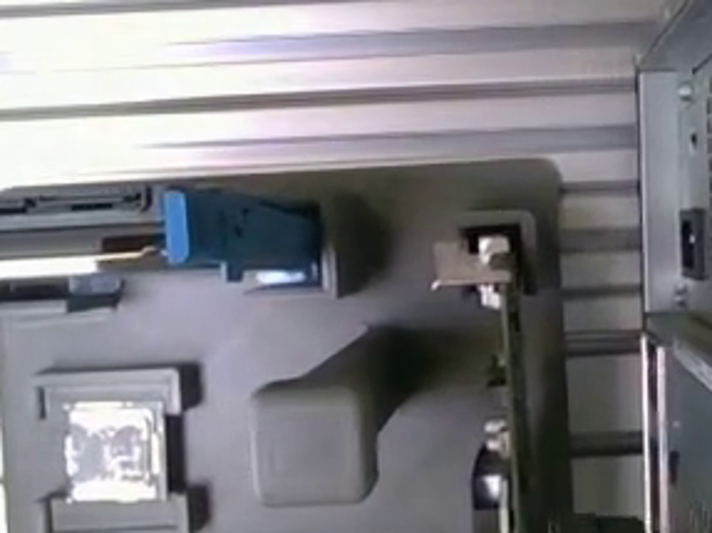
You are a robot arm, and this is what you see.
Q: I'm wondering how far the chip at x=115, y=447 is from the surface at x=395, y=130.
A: Approximately 15.7 cm
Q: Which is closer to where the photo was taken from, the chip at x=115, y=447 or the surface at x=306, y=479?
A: The surface at x=306, y=479
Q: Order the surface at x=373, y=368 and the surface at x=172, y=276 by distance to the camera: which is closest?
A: The surface at x=373, y=368
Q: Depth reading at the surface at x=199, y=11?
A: Approximately 39.1 cm
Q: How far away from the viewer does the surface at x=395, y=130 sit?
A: Approximately 37.9 cm
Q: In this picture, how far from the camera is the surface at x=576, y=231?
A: Approximately 36.9 cm
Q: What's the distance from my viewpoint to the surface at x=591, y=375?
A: Approximately 37.0 cm
